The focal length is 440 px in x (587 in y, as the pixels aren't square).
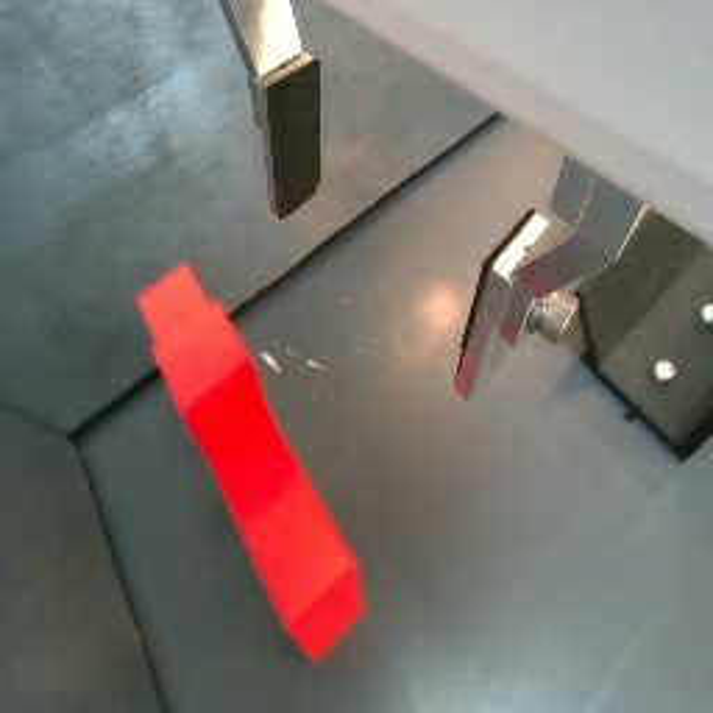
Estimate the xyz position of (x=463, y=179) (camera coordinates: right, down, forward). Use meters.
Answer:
(0.095, -0.110, 0.356)

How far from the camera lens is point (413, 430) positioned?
0.263 meters

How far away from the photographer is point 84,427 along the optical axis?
27.9 centimetres

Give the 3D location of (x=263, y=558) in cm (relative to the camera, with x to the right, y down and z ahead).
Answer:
(-3.3, 5.8, 16.9)

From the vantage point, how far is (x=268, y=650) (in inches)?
8.53

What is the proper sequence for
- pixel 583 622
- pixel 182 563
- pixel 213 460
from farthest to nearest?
pixel 182 563
pixel 583 622
pixel 213 460

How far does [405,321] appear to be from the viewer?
0.298m

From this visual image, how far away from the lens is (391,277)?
31.6 cm

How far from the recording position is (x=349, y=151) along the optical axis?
328 millimetres

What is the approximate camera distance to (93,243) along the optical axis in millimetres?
270

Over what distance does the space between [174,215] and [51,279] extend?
0.078 m

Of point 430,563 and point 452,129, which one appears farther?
point 452,129

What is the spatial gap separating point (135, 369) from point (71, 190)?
0.294 ft

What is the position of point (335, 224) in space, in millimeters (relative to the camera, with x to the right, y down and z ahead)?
(-9, -76, 327)

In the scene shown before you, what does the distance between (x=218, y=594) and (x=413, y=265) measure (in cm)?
20.6

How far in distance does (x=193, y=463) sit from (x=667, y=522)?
266mm

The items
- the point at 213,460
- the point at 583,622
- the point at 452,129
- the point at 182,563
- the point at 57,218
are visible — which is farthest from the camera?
the point at 452,129

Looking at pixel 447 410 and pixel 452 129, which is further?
pixel 452 129

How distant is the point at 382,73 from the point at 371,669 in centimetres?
30.5

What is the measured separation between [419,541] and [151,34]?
28.5 cm

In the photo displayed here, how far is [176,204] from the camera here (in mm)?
286

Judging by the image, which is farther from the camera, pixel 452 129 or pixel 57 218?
pixel 452 129

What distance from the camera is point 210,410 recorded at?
170mm
